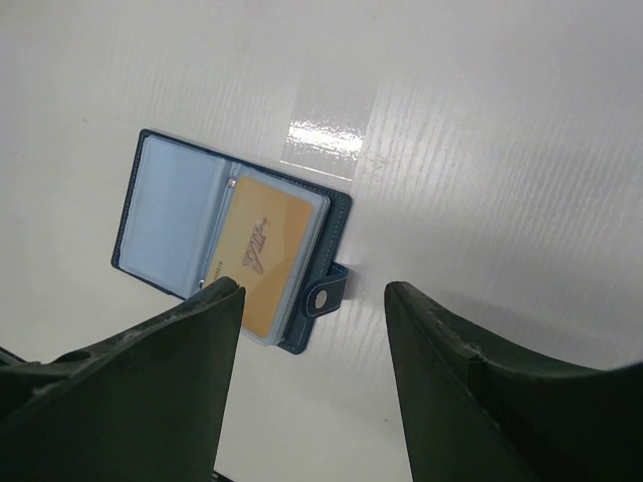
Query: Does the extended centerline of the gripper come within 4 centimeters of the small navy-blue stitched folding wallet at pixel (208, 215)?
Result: nope
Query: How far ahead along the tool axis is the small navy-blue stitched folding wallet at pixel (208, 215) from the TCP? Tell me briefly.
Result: Estimated 9.0 centimeters.
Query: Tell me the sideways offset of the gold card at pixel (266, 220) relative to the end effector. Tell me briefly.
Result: Maybe 2.8 centimeters to the left.
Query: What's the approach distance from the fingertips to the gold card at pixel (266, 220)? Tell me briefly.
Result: Roughly 7.5 centimeters ahead of the tips.
